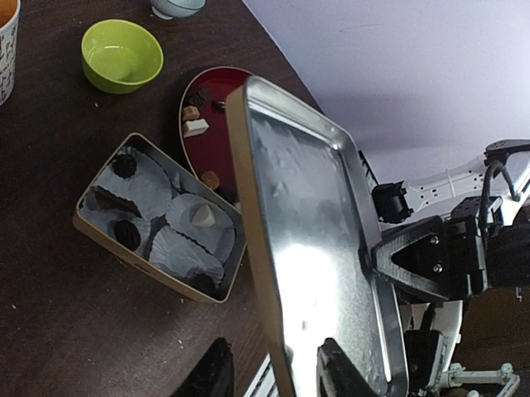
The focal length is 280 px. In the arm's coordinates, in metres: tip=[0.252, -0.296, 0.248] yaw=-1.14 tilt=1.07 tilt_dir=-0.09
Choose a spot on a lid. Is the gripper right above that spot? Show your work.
Lid: pixel (311, 227)
Going straight down, the gripper lands at: (271, 350)
Offset right in the picture ≈ 0.036 m
Offset up in the picture ≈ 0.062 m
Picture right, in the arm's axes = (cos(yaw), sin(yaw)) = (cos(-1.14), sin(-1.14)) = (0.418, -0.909)
Picture up, in the arm's axes = (-sin(yaw), cos(yaw)) = (0.909, 0.418)
Move = offset right × picture right + offset up × picture up = 0.036 × (0.418, -0.909) + 0.062 × (0.909, 0.418) = (0.071, -0.007) m
Goal = tip + move = (0.252, -0.296) + (0.071, -0.007) = (0.323, -0.303) m
Length of the move = √(0.071² + (-0.007)²) = 0.071 m
Lined up (within 0.02 m)? 0.071 ≥ 0.02, so no
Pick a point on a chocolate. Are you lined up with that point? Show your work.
Chocolate: pixel (126, 231)
Going straight down, the gripper lands at: (271, 350)
Offset right in the picture ≈ -0.015 m
Offset up in the picture ≈ 0.098 m
Picture right, in the arm's axes = (cos(yaw), sin(yaw)) = (cos(-1.14), sin(-1.14)) = (0.418, -0.909)
Picture up, in the arm's axes = (-sin(yaw), cos(yaw)) = (0.909, 0.418)
Move = offset right × picture right + offset up × picture up = -0.015 × (0.418, -0.909) + 0.098 × (0.909, 0.418) = (0.083, 0.055) m
Goal = tip + move = (0.252, -0.296) + (0.083, 0.055) = (0.335, -0.241) m
Length of the move = √(0.083² + 0.055²) = 0.100 m
Lined up (within 0.02 m)? 0.100 ≥ 0.02, so no
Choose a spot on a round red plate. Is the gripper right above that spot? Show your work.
Round red plate: pixel (207, 150)
Going straight down, the gripper lands at: (271, 350)
Offset right in the picture ≈ 0.074 m, after correcting for the viewing angle (in raw pixels, the point is left of the landing spot)
Offset up in the picture ≈ 0.251 m
Picture right, in the arm's axes = (cos(yaw), sin(yaw)) = (cos(-1.14), sin(-1.14)) = (0.418, -0.909)
Picture up, in the arm's axes = (-sin(yaw), cos(yaw)) = (0.909, 0.418)
Move = offset right × picture right + offset up × picture up = 0.074 × (0.418, -0.909) + 0.251 × (0.909, 0.418) = (0.259, 0.038) m
Goal = tip + move = (0.252, -0.296) + (0.259, 0.038) = (0.511, -0.258) m
Length of the move = √(0.259² + 0.038²) = 0.262 m
Lined up (within 0.02 m)? 0.262 ≥ 0.02, so no
